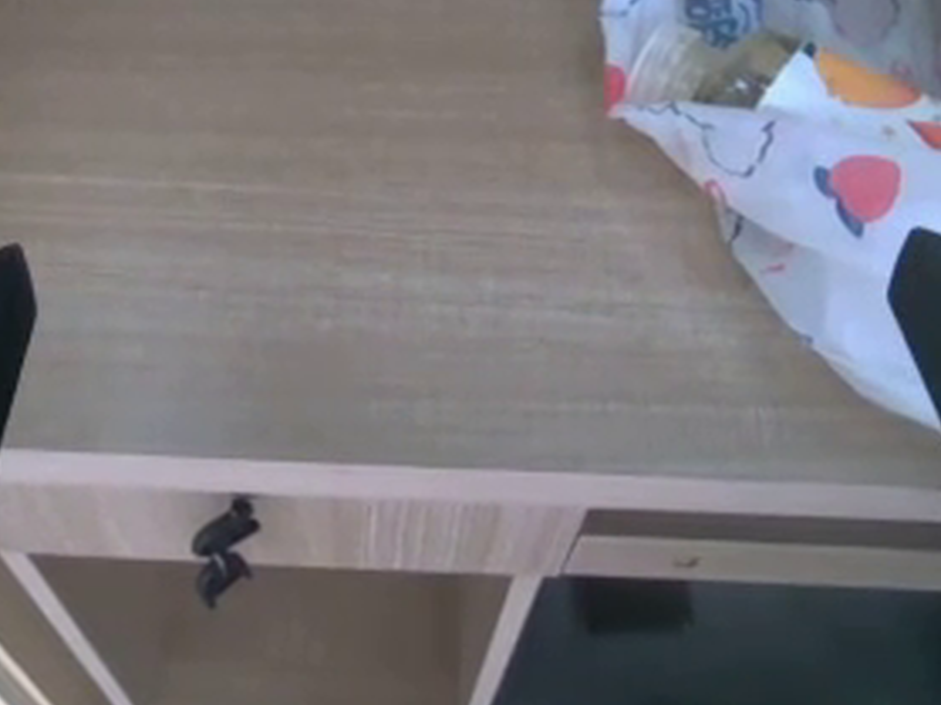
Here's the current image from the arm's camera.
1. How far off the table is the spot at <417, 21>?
0.0 in
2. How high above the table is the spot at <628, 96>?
1.1 in
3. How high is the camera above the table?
14.5 in
